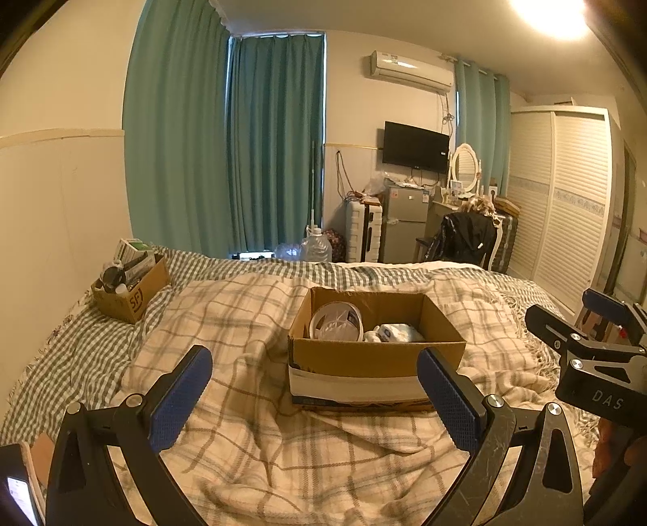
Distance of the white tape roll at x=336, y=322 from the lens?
0.35 m
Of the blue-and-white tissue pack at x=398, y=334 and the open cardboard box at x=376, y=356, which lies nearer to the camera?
the open cardboard box
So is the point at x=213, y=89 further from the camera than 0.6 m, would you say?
yep
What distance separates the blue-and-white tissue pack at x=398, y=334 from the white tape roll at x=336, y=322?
0.11 m
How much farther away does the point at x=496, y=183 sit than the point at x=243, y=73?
0.41 m
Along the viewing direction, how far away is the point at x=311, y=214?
2.47 m
